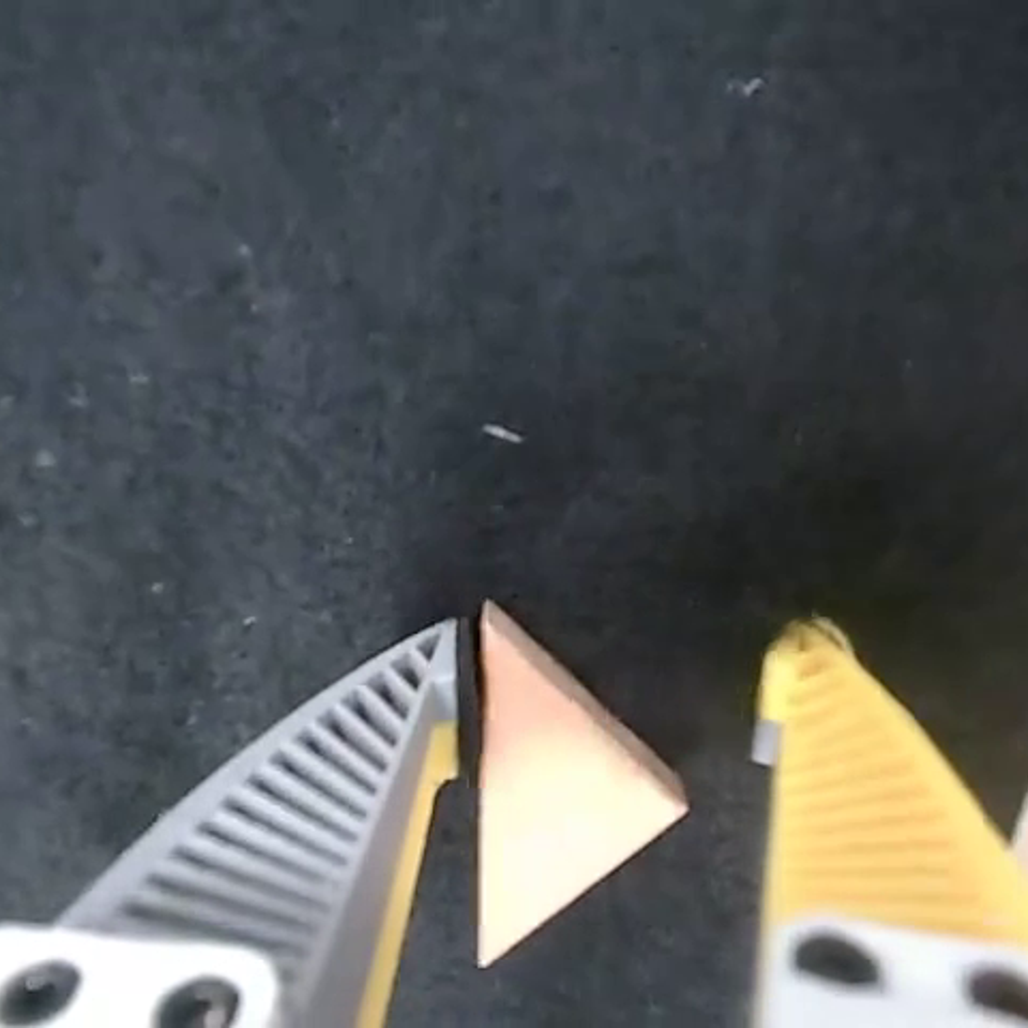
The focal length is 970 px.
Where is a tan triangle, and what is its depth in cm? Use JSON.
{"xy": [551, 804], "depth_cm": 11.4}
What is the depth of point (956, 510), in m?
0.106
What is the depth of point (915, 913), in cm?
7.9
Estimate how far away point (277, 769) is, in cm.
9.5
